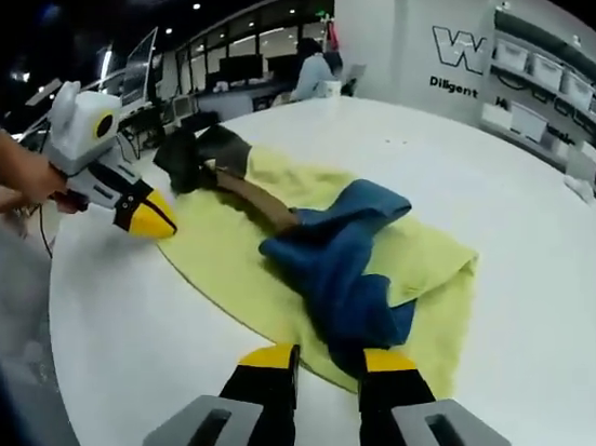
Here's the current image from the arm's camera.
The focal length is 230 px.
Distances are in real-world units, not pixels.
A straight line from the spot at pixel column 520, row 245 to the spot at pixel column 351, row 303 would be 22.6 cm long.
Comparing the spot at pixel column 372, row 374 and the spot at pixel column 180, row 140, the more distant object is the spot at pixel column 180, row 140.
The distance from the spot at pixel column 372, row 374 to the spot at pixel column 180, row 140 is 27.5 cm.
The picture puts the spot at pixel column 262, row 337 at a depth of 12.5 cm.
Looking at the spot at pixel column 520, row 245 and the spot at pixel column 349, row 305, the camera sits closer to the spot at pixel column 349, row 305.
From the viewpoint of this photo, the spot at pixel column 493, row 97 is 138.0 cm away.
